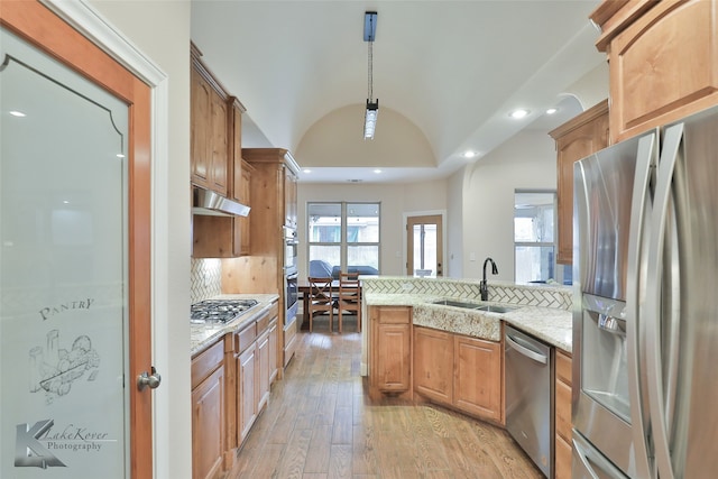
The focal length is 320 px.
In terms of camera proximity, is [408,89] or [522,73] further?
[408,89]

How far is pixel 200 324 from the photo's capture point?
1.99m

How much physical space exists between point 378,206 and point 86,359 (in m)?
6.26

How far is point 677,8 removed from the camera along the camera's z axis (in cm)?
101

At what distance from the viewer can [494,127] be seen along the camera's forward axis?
137 inches

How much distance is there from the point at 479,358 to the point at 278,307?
2043 mm

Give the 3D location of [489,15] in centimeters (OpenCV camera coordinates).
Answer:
(94, -162, 232)

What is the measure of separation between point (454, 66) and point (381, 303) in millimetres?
2368

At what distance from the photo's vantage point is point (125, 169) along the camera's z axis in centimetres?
105

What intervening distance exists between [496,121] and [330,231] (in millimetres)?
4328

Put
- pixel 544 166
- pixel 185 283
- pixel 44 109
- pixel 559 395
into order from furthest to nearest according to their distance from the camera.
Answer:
pixel 544 166
pixel 559 395
pixel 185 283
pixel 44 109

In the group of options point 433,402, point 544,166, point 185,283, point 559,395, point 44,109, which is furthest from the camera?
point 544,166

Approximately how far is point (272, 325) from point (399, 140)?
365 cm

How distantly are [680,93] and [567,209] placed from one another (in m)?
1.76

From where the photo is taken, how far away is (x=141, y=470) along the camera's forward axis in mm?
1099

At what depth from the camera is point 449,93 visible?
359 centimetres

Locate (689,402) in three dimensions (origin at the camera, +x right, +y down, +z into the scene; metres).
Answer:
(0.87, 0.43, 0.85)

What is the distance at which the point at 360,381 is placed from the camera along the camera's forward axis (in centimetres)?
338

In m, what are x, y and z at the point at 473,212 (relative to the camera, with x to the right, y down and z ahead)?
(1.88, -0.44, 5.27)

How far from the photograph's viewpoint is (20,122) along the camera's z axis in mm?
738

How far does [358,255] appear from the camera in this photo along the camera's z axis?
276 inches

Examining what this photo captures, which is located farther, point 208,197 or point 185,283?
point 208,197
